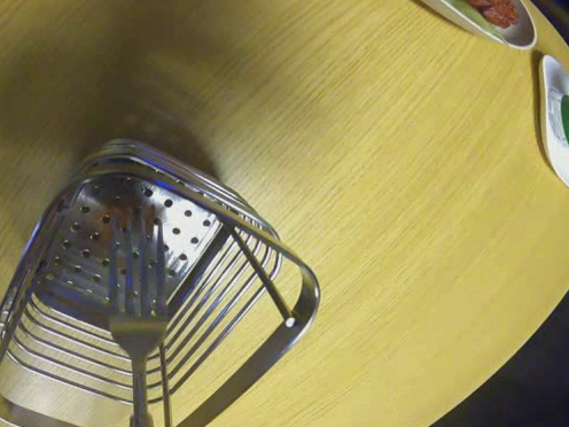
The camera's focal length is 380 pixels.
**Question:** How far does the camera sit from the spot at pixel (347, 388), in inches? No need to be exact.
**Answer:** Its depth is about 10 inches.

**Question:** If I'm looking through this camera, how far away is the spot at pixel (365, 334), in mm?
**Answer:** 238 millimetres.

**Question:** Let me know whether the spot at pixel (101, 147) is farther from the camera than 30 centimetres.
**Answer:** no

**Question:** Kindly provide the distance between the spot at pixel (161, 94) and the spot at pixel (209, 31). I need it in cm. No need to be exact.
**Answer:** Roughly 4 centimetres in a straight line.

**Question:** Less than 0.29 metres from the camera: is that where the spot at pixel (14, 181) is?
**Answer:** yes

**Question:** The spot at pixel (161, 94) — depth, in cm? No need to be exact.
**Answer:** That's 16 centimetres.

